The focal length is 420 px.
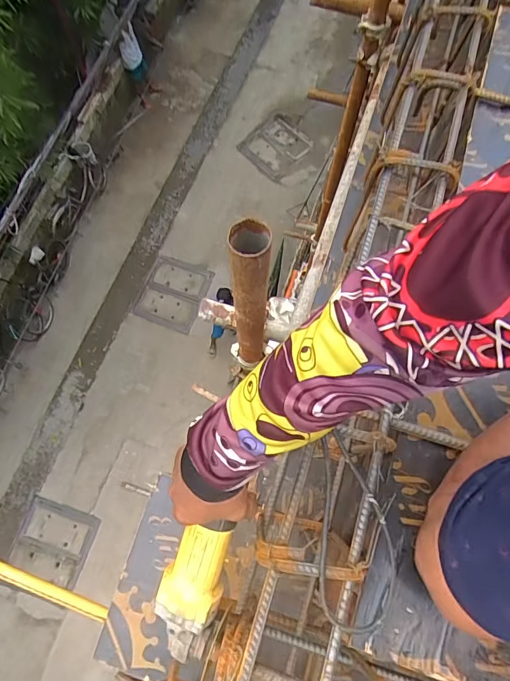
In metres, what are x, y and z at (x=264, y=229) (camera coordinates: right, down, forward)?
(0.010, -0.122, 0.467)

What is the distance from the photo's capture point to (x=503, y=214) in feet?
0.638

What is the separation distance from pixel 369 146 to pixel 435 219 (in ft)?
2.994

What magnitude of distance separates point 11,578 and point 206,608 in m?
1.889

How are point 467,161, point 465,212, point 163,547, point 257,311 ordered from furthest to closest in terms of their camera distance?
1. point 163,547
2. point 467,161
3. point 257,311
4. point 465,212

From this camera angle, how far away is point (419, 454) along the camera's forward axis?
0.530 meters

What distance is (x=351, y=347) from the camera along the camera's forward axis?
27.7cm

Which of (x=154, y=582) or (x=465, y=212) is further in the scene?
(x=154, y=582)

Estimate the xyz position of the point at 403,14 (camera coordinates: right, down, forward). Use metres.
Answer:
(0.465, -1.019, 1.329)

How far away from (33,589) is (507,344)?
2.303 metres

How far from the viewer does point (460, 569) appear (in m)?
0.396

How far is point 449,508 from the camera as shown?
1.405ft

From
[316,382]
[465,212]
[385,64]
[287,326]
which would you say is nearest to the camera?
[465,212]

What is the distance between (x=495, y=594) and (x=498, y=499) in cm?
8.1

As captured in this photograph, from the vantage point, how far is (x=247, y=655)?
447 millimetres

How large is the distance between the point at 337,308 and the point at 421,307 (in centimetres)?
6.3

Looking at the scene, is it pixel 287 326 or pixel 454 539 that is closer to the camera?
pixel 454 539

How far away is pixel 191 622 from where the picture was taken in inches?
19.12

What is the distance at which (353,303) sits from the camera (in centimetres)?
27.7

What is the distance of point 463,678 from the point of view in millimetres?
464

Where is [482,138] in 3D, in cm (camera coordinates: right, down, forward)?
(36.1, -32.0, 67.3)

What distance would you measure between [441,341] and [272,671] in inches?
16.72

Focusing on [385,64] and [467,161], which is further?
[385,64]
